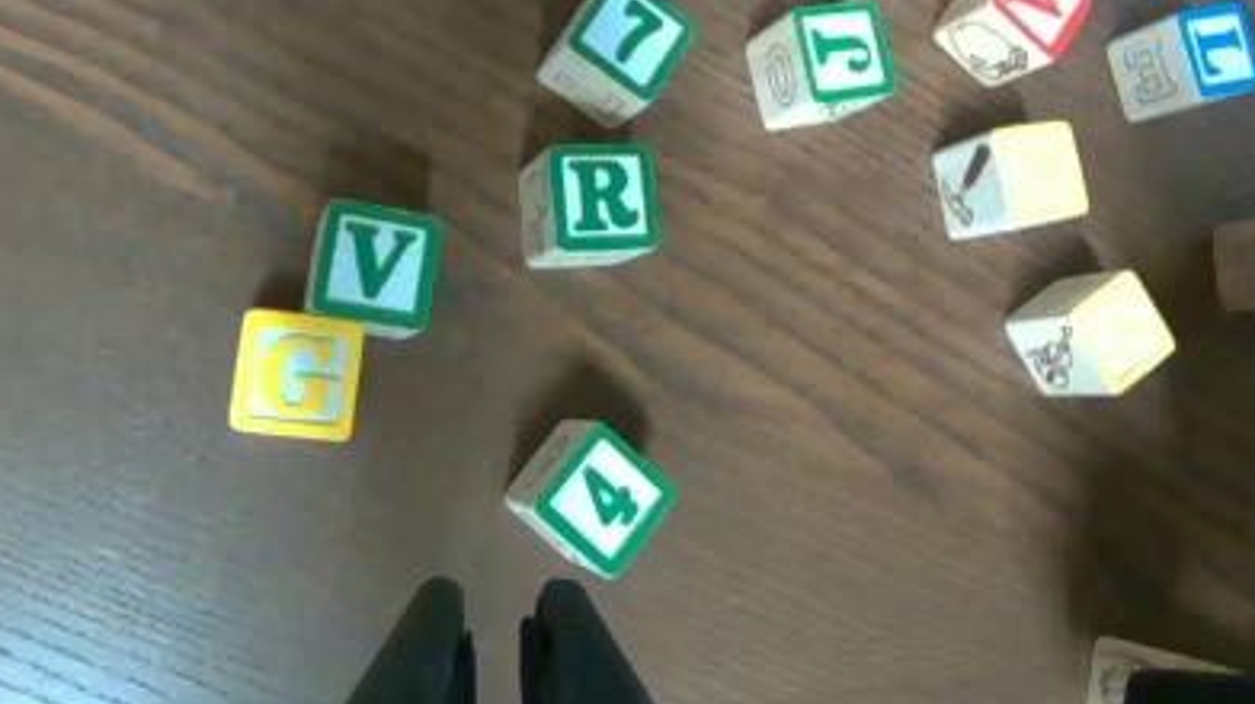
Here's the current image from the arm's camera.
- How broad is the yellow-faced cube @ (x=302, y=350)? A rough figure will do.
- 3 centimeters
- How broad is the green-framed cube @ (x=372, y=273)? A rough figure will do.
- 3 centimeters
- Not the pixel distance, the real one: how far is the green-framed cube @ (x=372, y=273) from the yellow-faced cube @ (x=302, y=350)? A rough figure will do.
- 3 centimeters
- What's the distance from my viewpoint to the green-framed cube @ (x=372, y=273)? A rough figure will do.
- 27 centimeters
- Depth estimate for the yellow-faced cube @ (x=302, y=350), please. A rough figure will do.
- 26 centimeters
